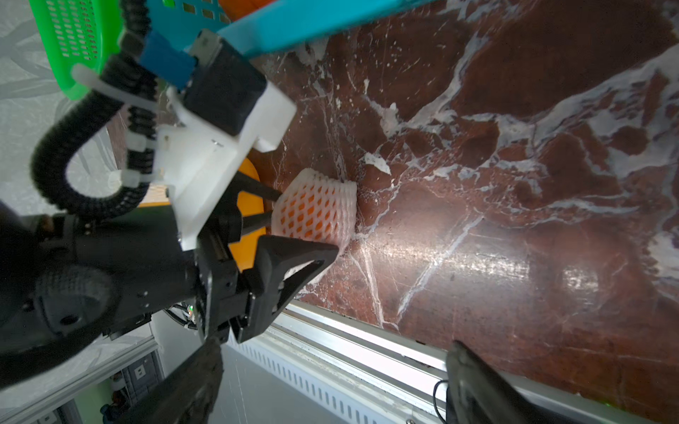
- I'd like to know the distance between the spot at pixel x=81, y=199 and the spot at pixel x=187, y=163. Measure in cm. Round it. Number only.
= 5
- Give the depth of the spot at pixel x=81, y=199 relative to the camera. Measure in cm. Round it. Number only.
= 11
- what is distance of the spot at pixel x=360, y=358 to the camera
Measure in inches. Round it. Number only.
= 10
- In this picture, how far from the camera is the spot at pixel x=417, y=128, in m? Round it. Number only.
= 0.18
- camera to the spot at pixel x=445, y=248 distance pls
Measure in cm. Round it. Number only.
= 19
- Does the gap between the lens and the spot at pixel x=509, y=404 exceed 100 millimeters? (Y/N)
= N
